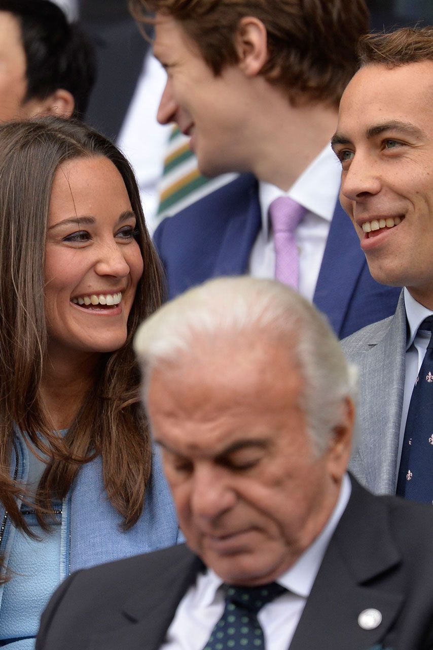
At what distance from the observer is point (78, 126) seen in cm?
641

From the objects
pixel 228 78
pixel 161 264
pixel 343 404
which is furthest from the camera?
pixel 228 78

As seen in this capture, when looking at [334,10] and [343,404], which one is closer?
[343,404]

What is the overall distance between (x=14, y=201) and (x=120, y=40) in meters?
4.78

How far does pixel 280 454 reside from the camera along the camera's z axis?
10.9 ft

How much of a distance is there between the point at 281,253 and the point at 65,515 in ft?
6.21

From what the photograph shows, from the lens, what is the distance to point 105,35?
10.5 metres

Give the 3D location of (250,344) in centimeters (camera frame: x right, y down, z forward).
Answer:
(5, 3, 334)

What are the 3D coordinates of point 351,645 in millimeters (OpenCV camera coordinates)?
(215, 513, 3340)

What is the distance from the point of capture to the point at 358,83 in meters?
5.62

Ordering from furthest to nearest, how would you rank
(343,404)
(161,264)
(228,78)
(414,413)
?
1. (228,78)
2. (161,264)
3. (414,413)
4. (343,404)

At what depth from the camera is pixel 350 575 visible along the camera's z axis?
11.5 ft

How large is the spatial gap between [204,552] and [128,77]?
281 inches

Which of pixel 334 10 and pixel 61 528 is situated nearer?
pixel 61 528

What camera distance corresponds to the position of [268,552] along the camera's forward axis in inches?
136

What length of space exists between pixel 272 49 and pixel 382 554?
4.48 m

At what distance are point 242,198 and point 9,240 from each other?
252 cm

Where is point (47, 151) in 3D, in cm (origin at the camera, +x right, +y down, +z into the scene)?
(-49, -50, 604)

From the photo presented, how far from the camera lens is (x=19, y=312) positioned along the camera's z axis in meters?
5.77

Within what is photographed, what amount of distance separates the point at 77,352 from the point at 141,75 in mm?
4566

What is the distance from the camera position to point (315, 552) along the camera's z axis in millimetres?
3588

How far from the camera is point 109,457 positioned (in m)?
5.80

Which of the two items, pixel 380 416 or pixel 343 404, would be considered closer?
pixel 343 404
